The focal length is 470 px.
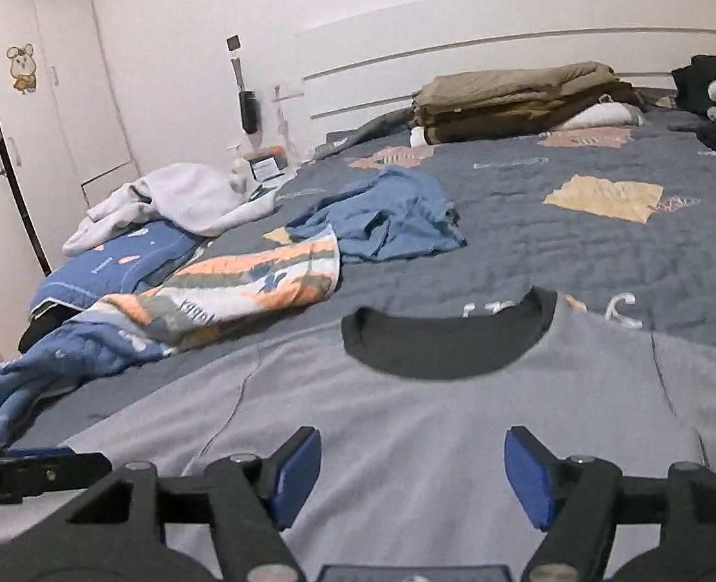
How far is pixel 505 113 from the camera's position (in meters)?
1.288

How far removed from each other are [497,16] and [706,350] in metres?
1.514

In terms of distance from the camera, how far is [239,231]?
1.084 meters

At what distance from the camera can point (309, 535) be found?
0.294 meters

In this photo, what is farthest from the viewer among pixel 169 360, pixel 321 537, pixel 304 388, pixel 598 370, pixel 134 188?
pixel 134 188

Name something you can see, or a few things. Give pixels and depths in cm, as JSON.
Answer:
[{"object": "dark blue quilt", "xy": [709, 263], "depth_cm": 46.8}, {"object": "blue shirt", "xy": [380, 218], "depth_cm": 77.2}, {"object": "light grey sweatshirt", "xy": [452, 424], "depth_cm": 35.5}, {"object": "dark collar", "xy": [452, 341], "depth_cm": 46.7}]

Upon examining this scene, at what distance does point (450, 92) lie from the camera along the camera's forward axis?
4.386 feet

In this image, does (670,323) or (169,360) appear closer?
(670,323)

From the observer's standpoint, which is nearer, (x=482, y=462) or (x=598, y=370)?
(x=482, y=462)

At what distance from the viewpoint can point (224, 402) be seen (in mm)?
452

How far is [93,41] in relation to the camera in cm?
200.9

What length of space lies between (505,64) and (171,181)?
1.158m

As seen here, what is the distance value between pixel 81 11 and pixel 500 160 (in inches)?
91.15

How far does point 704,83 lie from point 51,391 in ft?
5.818

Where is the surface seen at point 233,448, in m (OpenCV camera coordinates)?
(-0.110, 0.132, 0.388)

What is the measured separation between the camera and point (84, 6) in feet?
6.280

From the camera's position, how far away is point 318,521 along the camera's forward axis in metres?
0.301

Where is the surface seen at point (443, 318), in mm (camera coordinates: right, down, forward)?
(91, 29, 510)
